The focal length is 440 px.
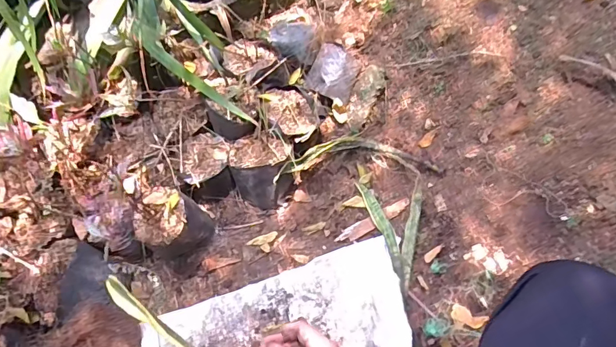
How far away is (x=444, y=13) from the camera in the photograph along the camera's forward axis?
87.8cm

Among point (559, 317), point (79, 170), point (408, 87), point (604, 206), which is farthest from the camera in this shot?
point (408, 87)

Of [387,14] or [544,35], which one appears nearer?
[544,35]

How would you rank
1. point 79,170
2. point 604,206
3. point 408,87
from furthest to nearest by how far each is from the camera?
1. point 408,87
2. point 79,170
3. point 604,206

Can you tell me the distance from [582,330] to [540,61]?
59.8 centimetres

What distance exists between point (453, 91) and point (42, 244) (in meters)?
0.815

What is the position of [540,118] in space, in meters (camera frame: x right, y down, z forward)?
(0.419, -0.099, 0.790)

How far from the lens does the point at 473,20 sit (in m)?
0.867

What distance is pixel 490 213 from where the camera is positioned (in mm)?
805

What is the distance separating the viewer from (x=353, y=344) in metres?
0.769

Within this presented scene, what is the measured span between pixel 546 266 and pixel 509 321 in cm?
6.1

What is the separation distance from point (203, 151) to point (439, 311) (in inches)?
20.45

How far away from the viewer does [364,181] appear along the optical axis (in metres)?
0.881

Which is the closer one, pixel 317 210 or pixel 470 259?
pixel 470 259

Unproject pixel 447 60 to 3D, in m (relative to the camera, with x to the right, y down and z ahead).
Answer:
(0.280, -0.226, 0.876)

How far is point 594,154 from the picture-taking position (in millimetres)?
747

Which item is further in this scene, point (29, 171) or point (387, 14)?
point (387, 14)

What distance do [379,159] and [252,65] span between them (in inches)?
12.41

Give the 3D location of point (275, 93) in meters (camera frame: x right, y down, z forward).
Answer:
(-0.062, -0.153, 0.836)

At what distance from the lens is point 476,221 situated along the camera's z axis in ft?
2.657

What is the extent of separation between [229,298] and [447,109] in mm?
555

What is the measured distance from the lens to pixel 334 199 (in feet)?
2.880

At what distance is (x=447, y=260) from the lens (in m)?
0.794
